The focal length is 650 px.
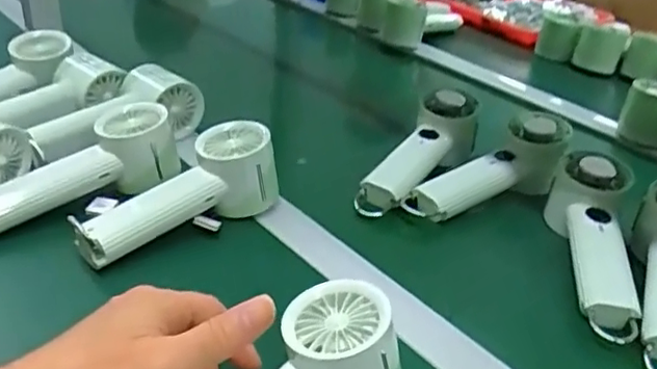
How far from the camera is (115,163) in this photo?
55.6cm

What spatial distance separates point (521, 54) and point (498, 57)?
0.139 ft

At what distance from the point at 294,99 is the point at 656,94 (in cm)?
54.8

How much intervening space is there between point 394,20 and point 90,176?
1.796ft

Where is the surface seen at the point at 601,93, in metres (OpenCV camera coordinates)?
(0.404, -0.135, 0.959)

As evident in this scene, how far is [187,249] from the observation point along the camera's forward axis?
1.751 feet

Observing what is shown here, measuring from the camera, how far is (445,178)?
1.996 feet

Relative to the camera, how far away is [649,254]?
0.517 m

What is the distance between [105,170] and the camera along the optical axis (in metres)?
0.552

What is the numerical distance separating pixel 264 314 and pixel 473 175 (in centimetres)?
33.6

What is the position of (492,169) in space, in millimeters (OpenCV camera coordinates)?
(156, -14, 617)

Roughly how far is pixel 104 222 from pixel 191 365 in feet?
0.754

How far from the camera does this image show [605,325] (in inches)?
18.55

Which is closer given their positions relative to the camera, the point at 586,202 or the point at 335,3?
the point at 586,202

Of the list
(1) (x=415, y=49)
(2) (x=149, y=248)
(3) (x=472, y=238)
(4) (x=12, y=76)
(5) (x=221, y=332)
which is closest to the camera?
(5) (x=221, y=332)

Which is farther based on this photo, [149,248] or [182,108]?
[182,108]

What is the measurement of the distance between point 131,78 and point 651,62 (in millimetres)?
695

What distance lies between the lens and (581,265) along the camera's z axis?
1.659 ft

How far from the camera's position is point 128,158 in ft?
1.793

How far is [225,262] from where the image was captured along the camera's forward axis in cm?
53.9

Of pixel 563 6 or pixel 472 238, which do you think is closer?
pixel 472 238

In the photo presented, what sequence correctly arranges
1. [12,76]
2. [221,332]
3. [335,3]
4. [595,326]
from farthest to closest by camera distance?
[335,3], [12,76], [595,326], [221,332]

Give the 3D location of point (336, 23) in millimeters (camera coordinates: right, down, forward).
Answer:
(13, -263, 1058)
